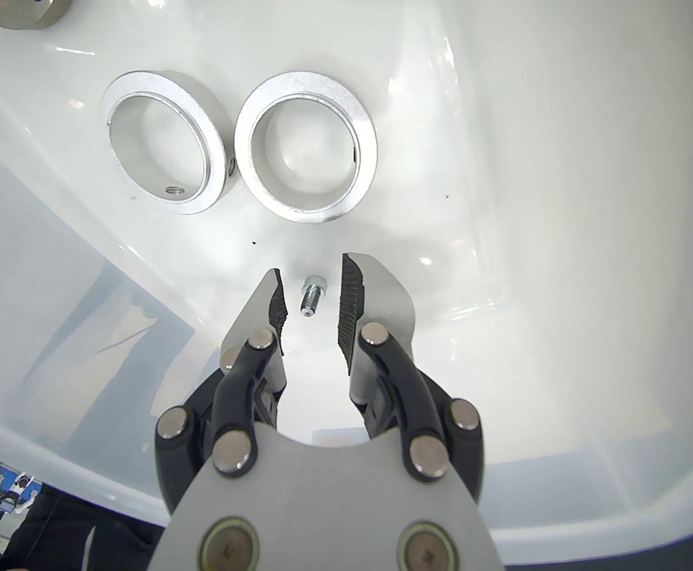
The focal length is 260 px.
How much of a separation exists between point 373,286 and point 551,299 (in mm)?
105

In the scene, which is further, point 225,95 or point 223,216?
point 223,216

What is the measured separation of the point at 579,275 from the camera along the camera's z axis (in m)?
0.120

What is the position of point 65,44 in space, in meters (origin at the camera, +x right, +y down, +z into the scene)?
(-0.097, -0.087, 0.084)

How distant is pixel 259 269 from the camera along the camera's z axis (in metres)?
0.140

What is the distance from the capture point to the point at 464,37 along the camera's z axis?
0.243 ft

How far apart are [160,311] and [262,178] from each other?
0.423 ft

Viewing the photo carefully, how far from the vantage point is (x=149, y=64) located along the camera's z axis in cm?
8.7

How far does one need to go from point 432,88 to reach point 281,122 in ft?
0.178

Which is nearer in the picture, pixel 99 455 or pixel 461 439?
pixel 461 439

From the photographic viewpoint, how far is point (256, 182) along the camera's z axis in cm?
9.7

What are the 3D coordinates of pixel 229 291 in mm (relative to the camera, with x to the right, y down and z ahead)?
(-60, 8, 154)

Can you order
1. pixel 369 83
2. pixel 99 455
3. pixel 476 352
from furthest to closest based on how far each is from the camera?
pixel 476 352 > pixel 99 455 > pixel 369 83

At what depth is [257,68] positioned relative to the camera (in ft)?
0.280

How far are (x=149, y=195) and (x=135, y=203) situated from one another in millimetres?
31

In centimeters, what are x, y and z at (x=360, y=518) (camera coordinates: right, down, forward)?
(0.6, 4.6, 4.8)

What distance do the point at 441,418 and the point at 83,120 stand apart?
171 millimetres

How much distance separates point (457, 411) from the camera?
0.225 feet

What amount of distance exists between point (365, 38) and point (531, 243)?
0.348ft

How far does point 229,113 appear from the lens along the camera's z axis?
0.095 meters

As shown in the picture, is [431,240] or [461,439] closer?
[461,439]

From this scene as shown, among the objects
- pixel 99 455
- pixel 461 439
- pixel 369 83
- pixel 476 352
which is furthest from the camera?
pixel 476 352

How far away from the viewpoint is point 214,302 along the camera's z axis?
0.161m
